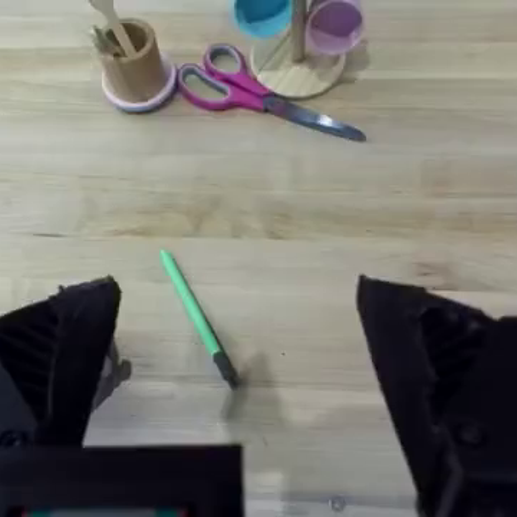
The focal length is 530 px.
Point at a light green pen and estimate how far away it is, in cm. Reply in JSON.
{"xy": [191, 306], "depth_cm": 47.3}
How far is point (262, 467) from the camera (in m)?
0.432
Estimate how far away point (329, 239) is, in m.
0.492
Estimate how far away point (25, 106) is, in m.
0.572
